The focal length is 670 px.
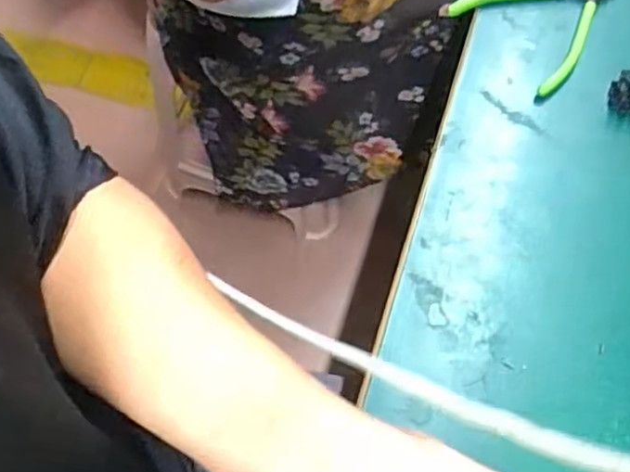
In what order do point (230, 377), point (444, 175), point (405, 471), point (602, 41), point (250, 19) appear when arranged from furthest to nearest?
point (250, 19), point (602, 41), point (444, 175), point (230, 377), point (405, 471)

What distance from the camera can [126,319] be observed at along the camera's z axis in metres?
0.34

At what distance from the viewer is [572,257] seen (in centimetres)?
45.0

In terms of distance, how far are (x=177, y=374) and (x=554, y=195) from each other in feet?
0.97

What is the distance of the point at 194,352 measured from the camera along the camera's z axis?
336 mm

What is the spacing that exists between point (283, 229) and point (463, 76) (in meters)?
0.74

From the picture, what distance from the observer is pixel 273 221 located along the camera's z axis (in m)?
1.23

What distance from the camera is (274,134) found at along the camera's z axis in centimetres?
103.6

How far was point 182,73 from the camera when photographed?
0.98m

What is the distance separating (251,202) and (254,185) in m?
0.04

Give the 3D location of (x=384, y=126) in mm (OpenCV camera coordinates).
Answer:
(103, -160, 983)

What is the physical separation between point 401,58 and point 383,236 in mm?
382

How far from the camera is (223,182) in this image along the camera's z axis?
1143mm

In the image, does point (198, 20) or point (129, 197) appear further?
point (198, 20)

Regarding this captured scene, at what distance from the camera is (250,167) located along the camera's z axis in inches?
43.93

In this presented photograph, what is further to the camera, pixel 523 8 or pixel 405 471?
pixel 523 8

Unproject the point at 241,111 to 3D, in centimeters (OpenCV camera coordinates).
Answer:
(-10.7, -18.3, 99.9)

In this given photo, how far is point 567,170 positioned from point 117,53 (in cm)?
116.1

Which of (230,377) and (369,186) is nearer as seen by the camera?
(230,377)

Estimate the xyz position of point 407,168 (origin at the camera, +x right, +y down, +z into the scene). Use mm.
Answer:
(148, -107, 1057)

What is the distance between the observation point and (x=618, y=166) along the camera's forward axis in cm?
48.3

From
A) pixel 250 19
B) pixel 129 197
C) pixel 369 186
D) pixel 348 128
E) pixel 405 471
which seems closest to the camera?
pixel 405 471

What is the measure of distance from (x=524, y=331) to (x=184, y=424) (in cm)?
22.5
